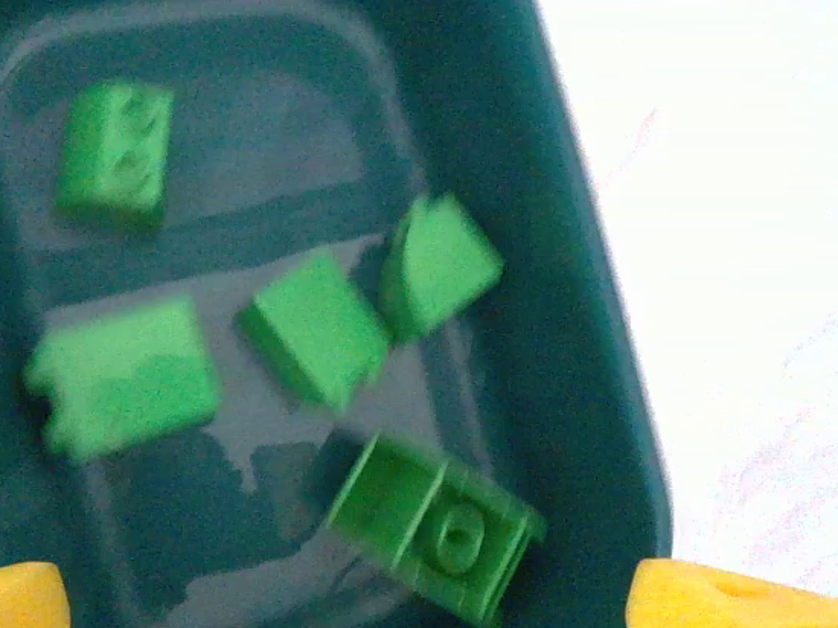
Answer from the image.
Operator: To shift the view from the green lego at pixel (447, 532) toward the green brick at pixel (118, 125), should the camera pan left or right?
Robot: Left.
Operator: With y measured upward from the image's bottom edge, which of the green brick at pixel (118, 125) or the green lego at pixel (447, 532) comes first when sorting by y descending?
Robot: The green brick.
Operator: Which sideways direction, right or left, would bring the gripper nearer to the green brick at pixel (118, 125) as the camera sees it?
Robot: Left.
